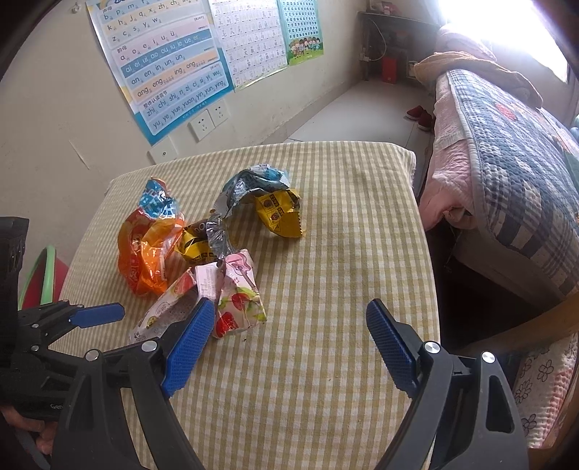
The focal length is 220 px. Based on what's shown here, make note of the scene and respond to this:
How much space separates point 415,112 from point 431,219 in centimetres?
129.6

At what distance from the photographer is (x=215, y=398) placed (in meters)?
0.142

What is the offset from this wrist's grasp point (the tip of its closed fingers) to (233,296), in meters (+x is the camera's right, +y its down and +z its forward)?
(-0.041, 0.002, 0.023)

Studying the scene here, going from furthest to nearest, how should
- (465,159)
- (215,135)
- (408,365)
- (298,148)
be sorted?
(215,135) → (298,148) → (465,159) → (408,365)

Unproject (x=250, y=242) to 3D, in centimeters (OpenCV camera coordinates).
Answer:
(-3.9, -0.1, 21.7)

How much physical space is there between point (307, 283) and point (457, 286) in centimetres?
30.6

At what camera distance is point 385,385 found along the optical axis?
129 millimetres

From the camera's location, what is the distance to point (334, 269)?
0.190 metres

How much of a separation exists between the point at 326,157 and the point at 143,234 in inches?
9.42

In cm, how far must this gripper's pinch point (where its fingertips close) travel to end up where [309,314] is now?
5.0

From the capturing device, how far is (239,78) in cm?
68.2

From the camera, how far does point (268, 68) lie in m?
0.767

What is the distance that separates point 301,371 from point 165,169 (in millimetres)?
366

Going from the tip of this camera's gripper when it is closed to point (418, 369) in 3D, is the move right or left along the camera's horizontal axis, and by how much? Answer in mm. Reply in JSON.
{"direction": "right", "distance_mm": 45}

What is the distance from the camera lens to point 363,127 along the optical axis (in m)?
1.106

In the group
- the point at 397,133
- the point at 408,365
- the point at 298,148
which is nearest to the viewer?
the point at 408,365

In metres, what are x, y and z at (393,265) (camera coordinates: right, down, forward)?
(0.092, 0.019, 0.180)

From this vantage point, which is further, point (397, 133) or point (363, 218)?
point (397, 133)

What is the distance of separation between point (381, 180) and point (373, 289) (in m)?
0.133

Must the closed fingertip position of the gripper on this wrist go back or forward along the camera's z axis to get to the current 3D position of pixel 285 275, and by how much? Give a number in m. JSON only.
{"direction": "forward", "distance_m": 0.064}

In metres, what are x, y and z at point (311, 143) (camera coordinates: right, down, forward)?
(0.031, -0.143, 0.294)

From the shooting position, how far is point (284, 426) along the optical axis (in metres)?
0.124

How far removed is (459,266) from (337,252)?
25.1 cm

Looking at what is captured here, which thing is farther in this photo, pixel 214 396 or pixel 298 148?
pixel 298 148

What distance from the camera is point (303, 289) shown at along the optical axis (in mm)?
184

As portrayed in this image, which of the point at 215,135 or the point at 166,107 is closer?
the point at 166,107

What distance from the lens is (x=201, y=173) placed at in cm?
30.0
